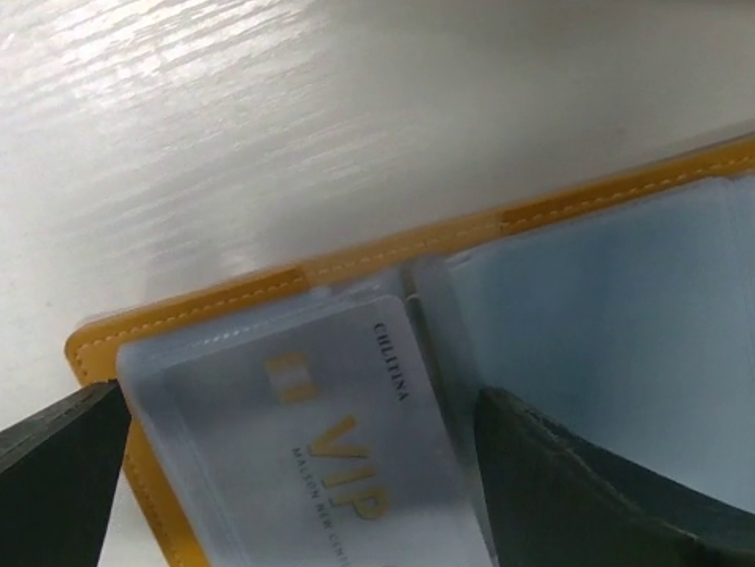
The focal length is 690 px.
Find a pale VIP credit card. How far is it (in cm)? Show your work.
Location: (287, 408)
Endpoints: (194, 526), (447, 438)
Apparent size = sqrt((447 - 194)**2 + (526 - 438)**2) = 268 px
Actual size ~ 6.3 cm
Depth = focal length * actual size / apparent size = 690 * 6.3 / 268 = 16.2 cm
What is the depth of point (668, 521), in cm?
7.5
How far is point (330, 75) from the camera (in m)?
0.13
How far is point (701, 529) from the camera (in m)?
0.07
